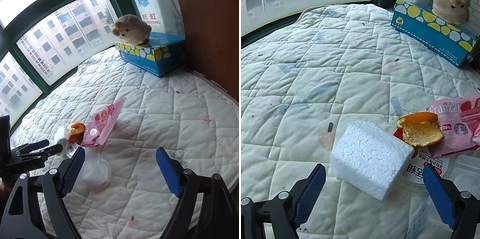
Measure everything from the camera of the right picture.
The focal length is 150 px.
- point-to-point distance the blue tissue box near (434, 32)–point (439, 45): 3.4 centimetres
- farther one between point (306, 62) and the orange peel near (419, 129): point (306, 62)
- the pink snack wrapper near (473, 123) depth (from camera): 13.8 centimetres
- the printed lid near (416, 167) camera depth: 13.4 centimetres
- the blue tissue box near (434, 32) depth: 26.4 centimetres
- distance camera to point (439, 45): 27.7 centimetres
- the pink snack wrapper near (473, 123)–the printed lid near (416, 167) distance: 9.1 centimetres
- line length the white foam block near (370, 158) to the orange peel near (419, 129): 5.6 centimetres
